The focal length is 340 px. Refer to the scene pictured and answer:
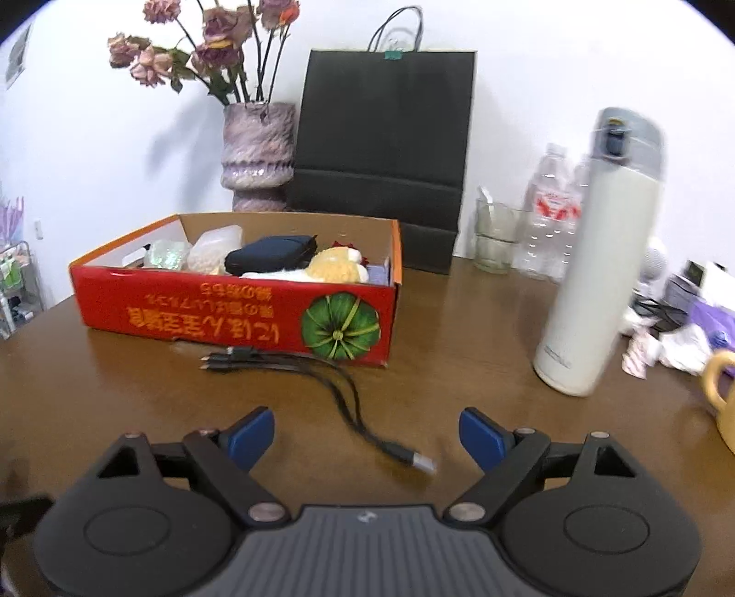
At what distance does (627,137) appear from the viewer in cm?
14.8

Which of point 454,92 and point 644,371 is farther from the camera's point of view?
point 454,92

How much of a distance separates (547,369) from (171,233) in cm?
48.4

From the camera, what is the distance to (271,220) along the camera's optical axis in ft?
1.401

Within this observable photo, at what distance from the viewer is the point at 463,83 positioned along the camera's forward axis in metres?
0.339

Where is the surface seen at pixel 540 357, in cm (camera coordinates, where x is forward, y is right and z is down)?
(26.7, 14.7, 2.2)

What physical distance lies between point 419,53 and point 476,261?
0.328 metres

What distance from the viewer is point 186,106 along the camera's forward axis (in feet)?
1.797

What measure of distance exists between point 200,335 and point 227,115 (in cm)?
39.6

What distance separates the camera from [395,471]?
18.2cm

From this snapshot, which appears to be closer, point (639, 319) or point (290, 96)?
point (639, 319)

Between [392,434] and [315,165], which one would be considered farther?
[315,165]

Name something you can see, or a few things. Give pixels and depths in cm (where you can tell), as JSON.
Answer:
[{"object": "white thermos", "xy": [597, 257], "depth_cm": 19.9}, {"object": "red cardboard box", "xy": [239, 317], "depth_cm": 24.3}, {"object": "glass", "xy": [494, 239]}, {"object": "yellow plush toy", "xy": [336, 269], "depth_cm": 28.5}, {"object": "vase", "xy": [257, 152], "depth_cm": 45.1}, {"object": "black multi-plug USB cable", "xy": [331, 386]}]

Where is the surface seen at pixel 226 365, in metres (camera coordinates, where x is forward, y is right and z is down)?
(0.244, -0.108, 0.026)

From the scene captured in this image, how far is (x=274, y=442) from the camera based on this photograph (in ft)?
0.630

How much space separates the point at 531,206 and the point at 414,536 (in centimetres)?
52.7

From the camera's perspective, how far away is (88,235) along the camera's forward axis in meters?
0.805

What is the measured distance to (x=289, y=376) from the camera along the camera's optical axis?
0.811 ft
